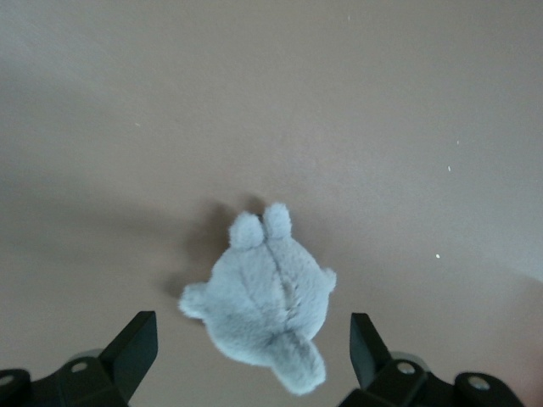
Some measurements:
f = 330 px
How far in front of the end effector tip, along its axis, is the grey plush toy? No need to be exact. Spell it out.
four centimetres
